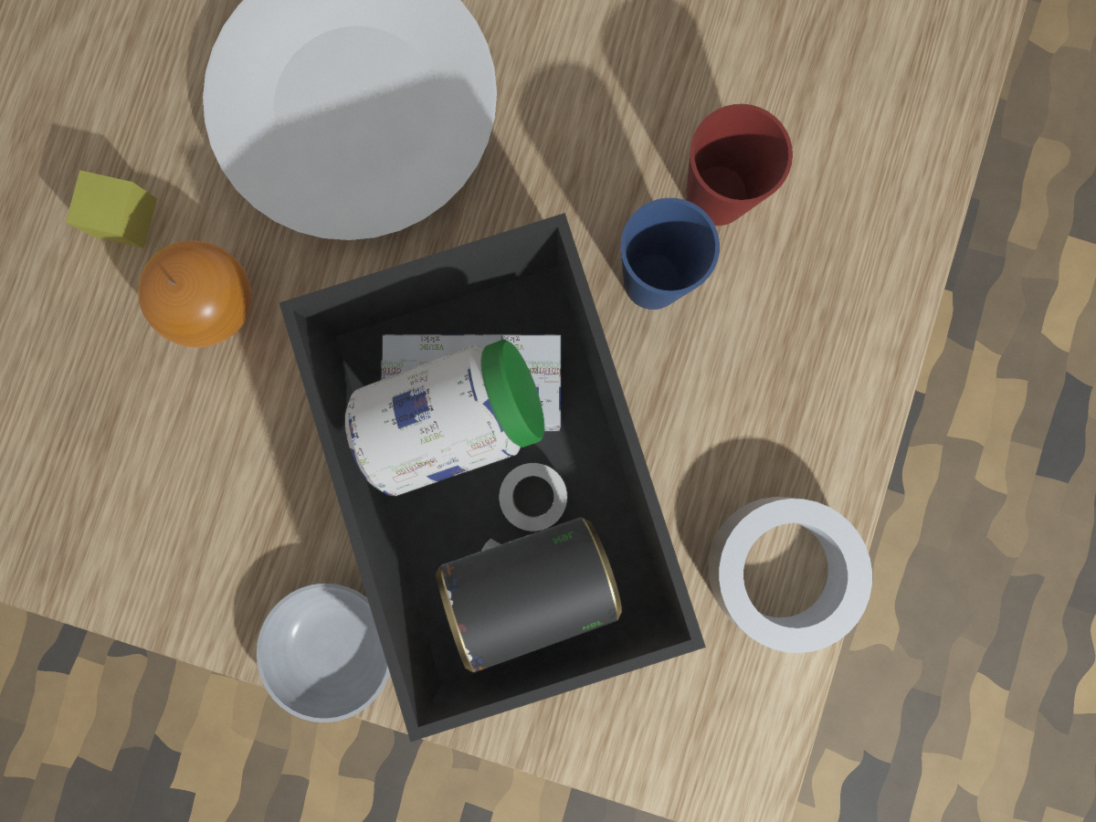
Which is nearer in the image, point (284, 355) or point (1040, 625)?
point (284, 355)

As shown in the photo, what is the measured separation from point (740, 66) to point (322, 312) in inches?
15.39

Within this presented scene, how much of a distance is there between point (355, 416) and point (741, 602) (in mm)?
307

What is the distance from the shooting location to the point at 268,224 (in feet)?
2.380

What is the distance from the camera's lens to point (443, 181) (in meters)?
0.708

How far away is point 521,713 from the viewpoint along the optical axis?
2.287ft

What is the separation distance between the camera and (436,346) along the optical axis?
0.638 m

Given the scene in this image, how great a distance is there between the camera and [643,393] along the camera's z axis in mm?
713

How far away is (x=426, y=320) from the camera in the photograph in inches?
28.17

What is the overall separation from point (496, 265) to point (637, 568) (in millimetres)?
257

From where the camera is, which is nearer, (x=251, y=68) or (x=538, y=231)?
(x=538, y=231)

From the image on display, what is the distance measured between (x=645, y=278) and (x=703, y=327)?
61 mm

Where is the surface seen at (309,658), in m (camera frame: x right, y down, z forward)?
(-0.185, 0.192, 0.698)

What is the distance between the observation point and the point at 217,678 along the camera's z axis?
1321 mm

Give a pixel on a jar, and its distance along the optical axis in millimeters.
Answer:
(444, 417), 549 millimeters

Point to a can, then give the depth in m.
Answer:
[528,594], 0.576 m

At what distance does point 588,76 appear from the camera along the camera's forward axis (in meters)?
0.731

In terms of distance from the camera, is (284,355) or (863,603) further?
(284,355)

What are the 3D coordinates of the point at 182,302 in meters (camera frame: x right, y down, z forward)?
(-0.263, -0.078, 0.648)
